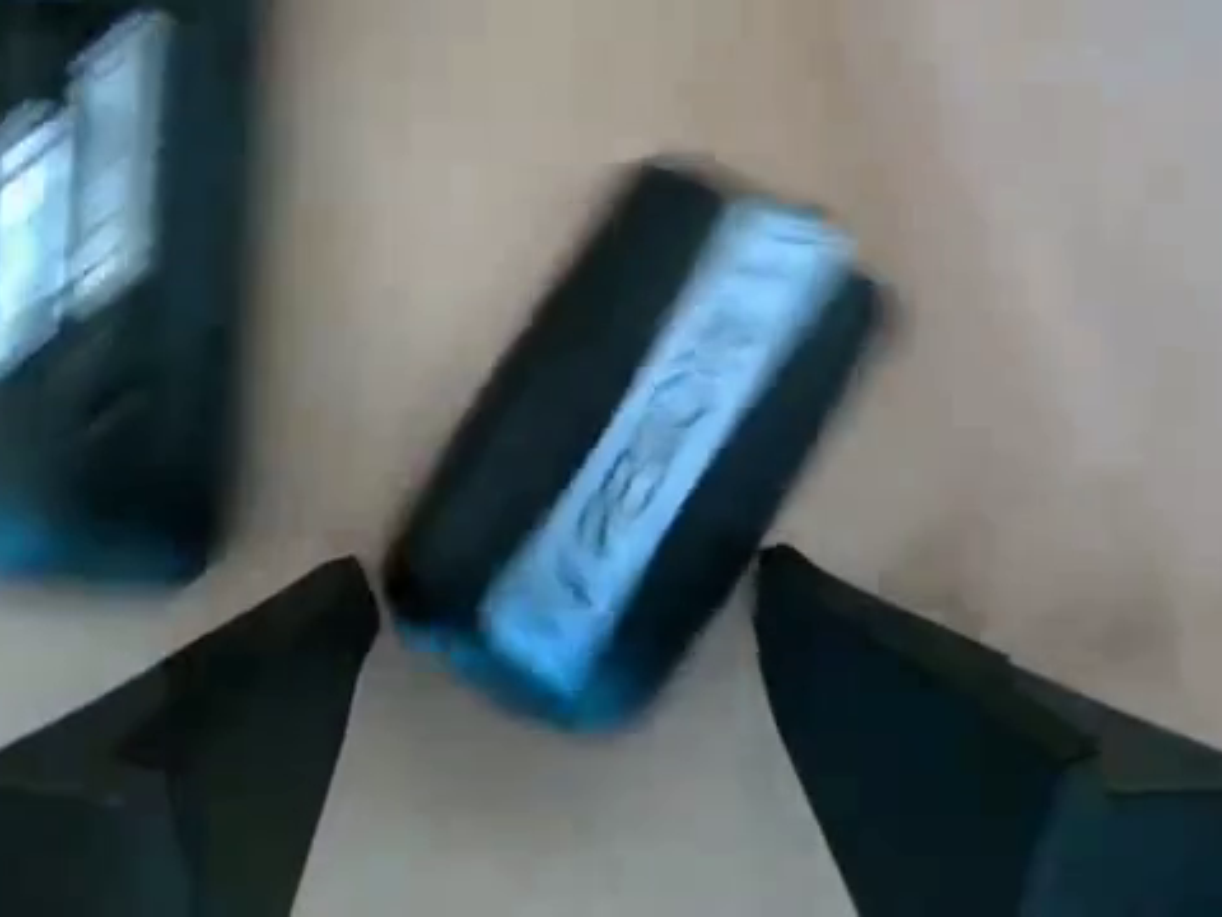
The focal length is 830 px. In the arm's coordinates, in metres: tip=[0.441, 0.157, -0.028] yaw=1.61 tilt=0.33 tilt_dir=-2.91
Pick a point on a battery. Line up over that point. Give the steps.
Battery: at (658, 513)
Spot straight below the gripper: (569, 601)
Gap right in the picture ≈ 0.009 m
Gap up in the picture ≈ 0.014 m
Picture right, in the arm's axes = (cos(yaw), sin(yaw)) = (cos(1.61), sin(1.61)) = (-0.039, 0.999)
Picture up, in the arm's axes = (-sin(yaw), cos(yaw)) = (-0.999, -0.039)
Move = gap right × picture right + gap up × picture up = 0.009 × (-0.039, 0.999) + 0.014 × (-0.999, -0.039) = (-0.014, 0.008) m
Target = tip + move = (0.441, 0.157) + (-0.014, 0.008) = (0.427, 0.165) m
Distance to move = √((-0.014)² + 0.008²) = 0.016 m
Lined up already (within 0.02 m)? 0.016 < 0.02, so yes
